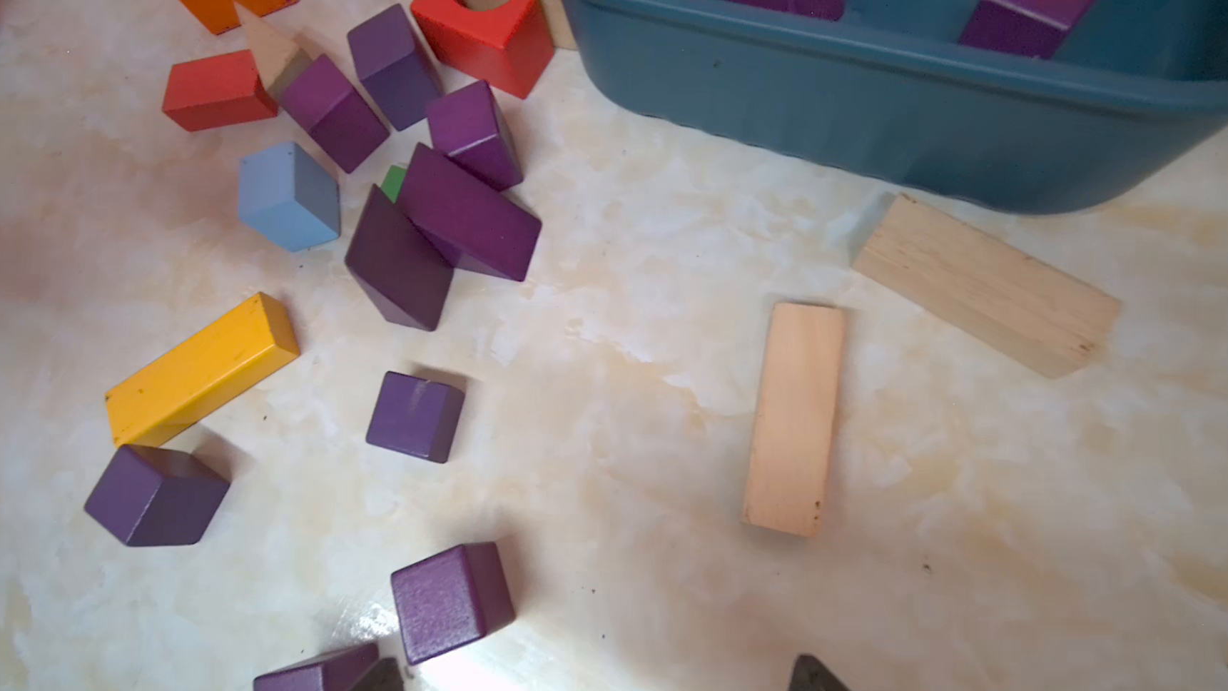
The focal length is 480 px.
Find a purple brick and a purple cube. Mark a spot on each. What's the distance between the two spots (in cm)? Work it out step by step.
Purple brick: pixel (394, 69), depth ≈ 21.8 cm
Purple cube: pixel (156, 495), depth ≈ 19.4 cm
Difference in the image plane ≈ 19.7 cm
Depth difference = 21.8 - 19.4 = 2.4 cm
Distance = √(difference in the image plane² + depth difference²) = √(19.7² + 2.4²) = 19.8 cm
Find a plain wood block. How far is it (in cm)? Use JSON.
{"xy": [1037, 313], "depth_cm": 15.8}
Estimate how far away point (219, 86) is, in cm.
25.6
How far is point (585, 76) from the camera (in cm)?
22.9
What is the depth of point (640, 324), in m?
0.198
